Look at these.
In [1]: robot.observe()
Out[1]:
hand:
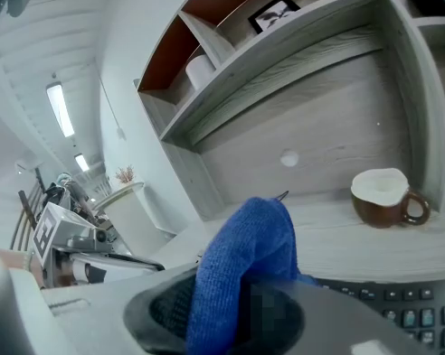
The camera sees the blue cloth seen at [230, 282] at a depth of 6.4 centimetres.
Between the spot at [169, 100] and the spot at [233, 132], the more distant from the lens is the spot at [169, 100].
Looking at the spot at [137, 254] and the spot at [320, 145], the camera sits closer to the spot at [320, 145].
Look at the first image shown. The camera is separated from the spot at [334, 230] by 18.8 centimetres.
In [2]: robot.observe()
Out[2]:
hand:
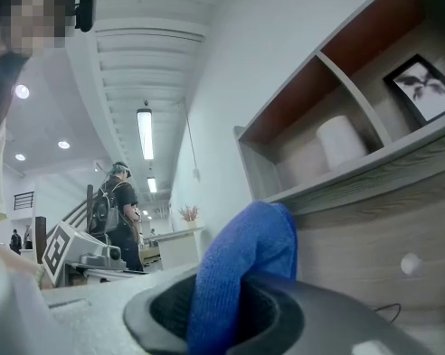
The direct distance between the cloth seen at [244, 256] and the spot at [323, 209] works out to 35.7 centimetres.
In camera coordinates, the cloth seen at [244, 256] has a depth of 7.4 centimetres.
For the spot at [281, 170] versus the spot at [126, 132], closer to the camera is the spot at [281, 170].
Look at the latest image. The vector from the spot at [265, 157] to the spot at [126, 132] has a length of 271.4 centimetres.
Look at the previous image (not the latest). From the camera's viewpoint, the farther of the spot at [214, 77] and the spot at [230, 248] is the spot at [214, 77].
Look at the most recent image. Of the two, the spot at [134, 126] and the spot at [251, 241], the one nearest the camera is the spot at [251, 241].
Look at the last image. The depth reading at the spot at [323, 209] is 31.6 centimetres.
